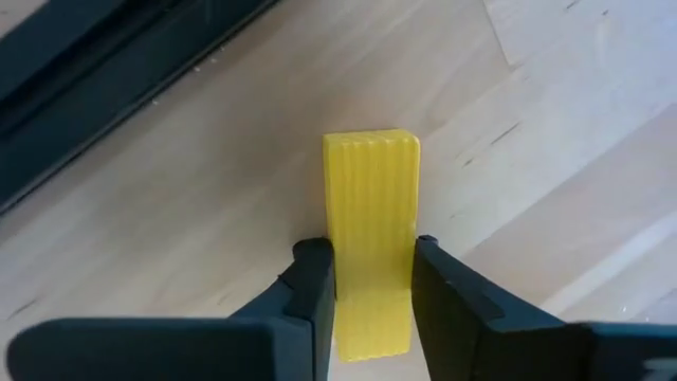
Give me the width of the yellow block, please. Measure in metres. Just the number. 0.022
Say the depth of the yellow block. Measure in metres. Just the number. 0.086
